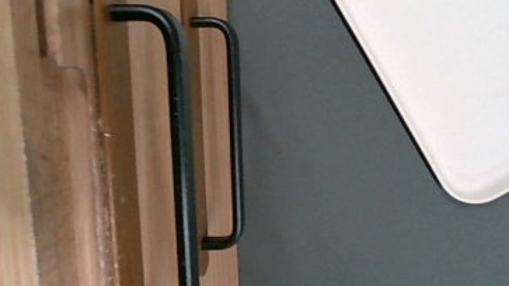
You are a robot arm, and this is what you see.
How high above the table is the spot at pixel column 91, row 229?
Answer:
0.298 m
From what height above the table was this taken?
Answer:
0.502 m
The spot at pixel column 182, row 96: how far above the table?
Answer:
0.275 m
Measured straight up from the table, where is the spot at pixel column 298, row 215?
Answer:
0.000 m
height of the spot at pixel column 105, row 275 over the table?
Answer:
0.294 m
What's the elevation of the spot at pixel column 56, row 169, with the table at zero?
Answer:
0.315 m
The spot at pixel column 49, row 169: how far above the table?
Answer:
0.319 m
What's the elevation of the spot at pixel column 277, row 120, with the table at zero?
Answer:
0.000 m
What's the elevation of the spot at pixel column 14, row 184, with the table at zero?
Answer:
0.334 m
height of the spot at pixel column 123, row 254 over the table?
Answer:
0.283 m
